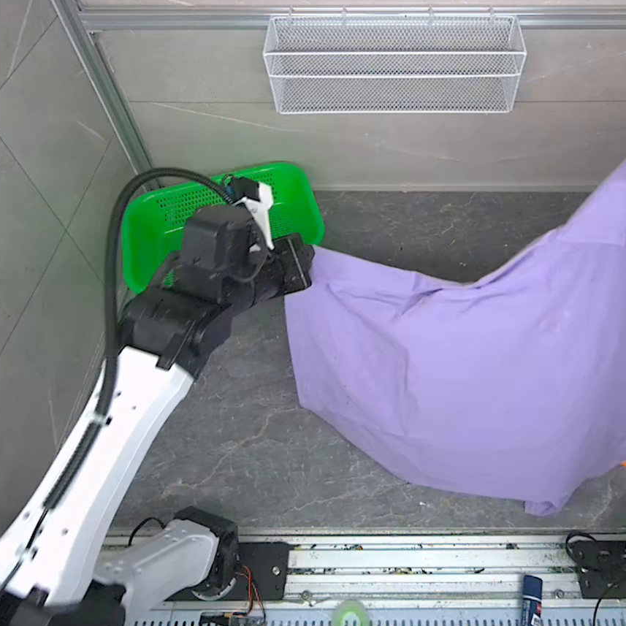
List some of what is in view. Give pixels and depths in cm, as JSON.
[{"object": "white wire mesh shelf", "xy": [302, 71], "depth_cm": 89.7}]
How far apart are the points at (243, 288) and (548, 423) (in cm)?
46.6
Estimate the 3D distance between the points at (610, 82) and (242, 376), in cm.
88.9
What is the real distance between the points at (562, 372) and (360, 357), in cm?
27.3
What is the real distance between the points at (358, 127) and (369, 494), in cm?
70.7
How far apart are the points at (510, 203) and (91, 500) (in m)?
0.996
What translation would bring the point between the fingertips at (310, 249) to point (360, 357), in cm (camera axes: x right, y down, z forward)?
6.7, 15.1, 2.3
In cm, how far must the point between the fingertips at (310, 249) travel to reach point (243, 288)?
17.1
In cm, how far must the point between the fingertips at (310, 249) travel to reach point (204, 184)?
18.5
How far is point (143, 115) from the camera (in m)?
1.113
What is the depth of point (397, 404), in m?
0.738
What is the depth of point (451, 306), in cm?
69.9
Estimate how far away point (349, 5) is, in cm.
92.6
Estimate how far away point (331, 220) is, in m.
1.197
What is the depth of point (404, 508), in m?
0.810
